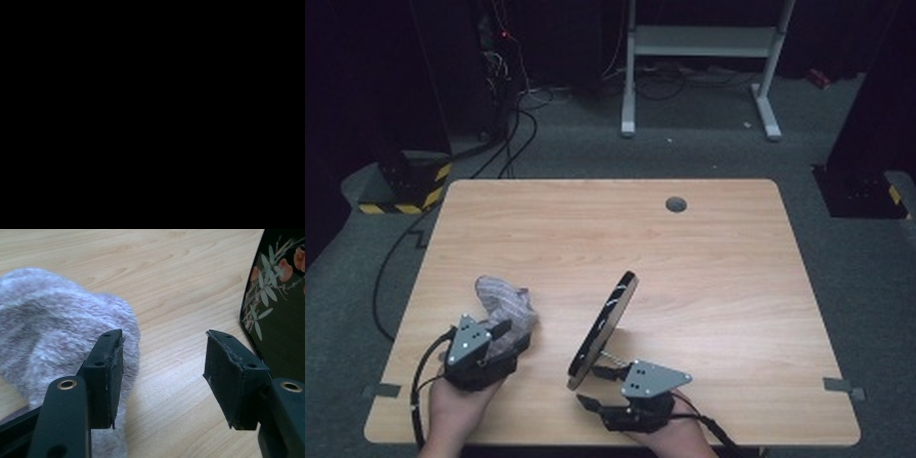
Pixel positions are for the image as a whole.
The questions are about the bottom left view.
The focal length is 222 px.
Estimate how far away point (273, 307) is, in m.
0.184
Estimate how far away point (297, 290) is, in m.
0.157
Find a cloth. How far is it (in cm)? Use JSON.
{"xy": [30, 325], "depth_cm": 12.3}
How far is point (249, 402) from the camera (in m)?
0.072
